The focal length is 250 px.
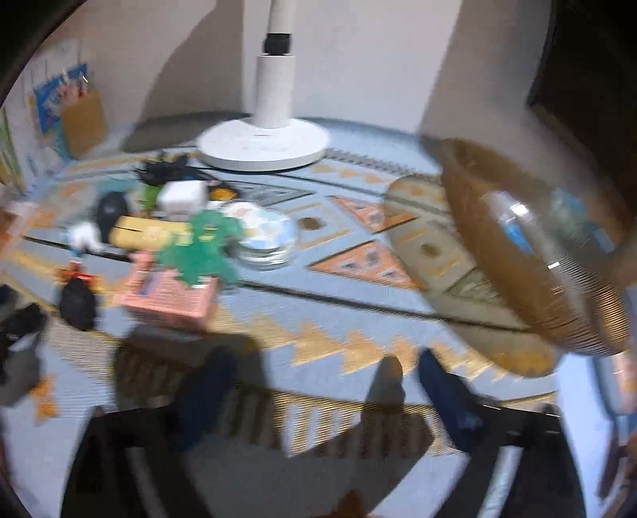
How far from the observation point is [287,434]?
98mm

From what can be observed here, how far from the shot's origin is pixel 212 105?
0.29 m

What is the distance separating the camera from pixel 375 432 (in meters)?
0.10

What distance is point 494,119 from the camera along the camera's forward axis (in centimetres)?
24.3

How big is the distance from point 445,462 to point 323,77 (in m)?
0.42

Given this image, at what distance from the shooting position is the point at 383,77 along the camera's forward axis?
0.24 m

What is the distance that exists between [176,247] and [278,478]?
125 millimetres

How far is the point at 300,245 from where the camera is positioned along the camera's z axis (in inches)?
6.63

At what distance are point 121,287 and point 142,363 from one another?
0.06 meters

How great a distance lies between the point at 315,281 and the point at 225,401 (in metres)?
0.09

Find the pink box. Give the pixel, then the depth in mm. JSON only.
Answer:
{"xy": [167, 295], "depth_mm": 109}

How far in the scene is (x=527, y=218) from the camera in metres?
0.23

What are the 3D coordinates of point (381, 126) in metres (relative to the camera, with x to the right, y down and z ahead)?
(0.091, -0.234, 0.306)

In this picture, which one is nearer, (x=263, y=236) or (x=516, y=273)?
(x=516, y=273)

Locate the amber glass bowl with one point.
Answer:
[530, 287]

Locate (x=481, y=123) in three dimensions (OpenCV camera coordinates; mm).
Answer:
(247, -245, 257)

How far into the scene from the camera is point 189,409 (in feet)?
0.21

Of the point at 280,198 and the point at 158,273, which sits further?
the point at 280,198

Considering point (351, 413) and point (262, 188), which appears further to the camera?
point (262, 188)
